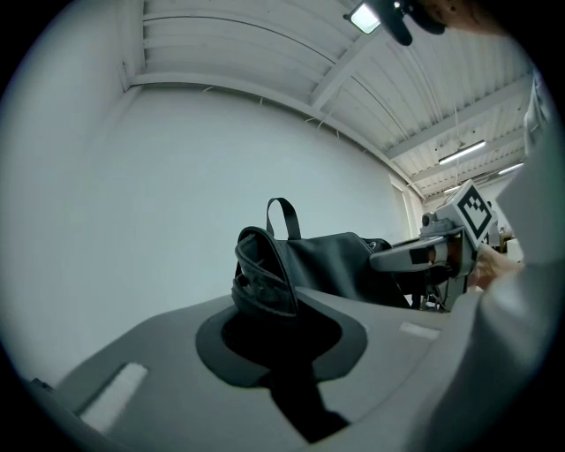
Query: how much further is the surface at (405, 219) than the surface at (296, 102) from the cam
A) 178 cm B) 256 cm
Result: A)
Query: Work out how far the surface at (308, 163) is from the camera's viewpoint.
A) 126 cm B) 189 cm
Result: A)
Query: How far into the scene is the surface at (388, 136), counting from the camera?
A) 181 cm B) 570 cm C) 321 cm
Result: A)
